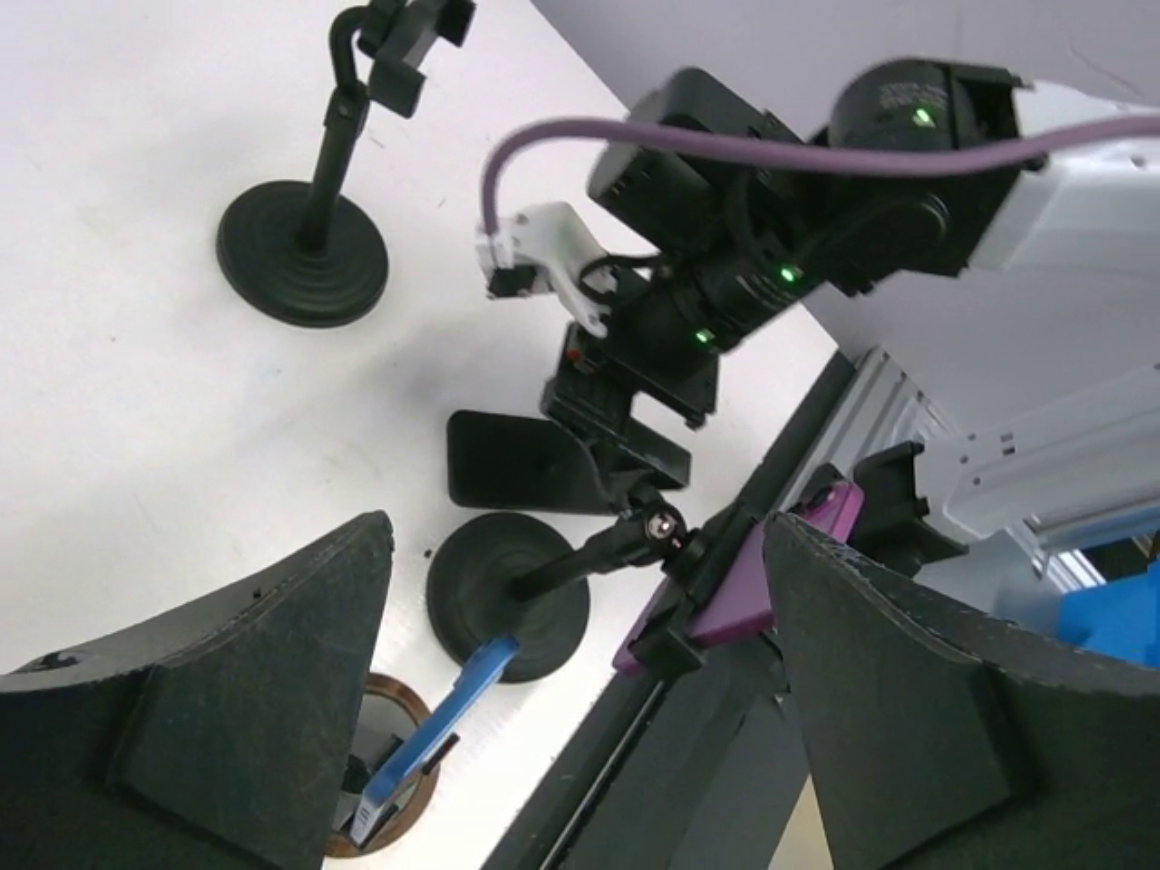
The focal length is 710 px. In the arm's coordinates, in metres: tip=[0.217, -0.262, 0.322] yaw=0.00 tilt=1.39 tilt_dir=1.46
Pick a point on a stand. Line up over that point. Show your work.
Stand: pixel (299, 249)
Spot straight below the gripper: (306, 699)
Error right in the image: about -0.056 m
Error up in the image: about 0.280 m
Image right, in the arm's axes = (cos(yaw), sin(yaw)) = (cos(0.00), sin(0.00)) = (1.000, 0.000)
Image up, in the arm's axes = (-sin(yaw), cos(yaw)) = (0.000, 1.000)
Move = error right * image right + error up * image up = -0.056 * (1.000, 0.000) + 0.280 * (0.000, 1.000) = (-0.056, 0.280) m
New position = tip + move = (0.217, -0.262) + (-0.056, 0.280) = (0.161, 0.018) m
Distance to move = sqrt((-0.056)^2 + 0.280^2) = 0.286 m
Lined up before moving (within 0.02 m)? 0.286 >= 0.02, so no
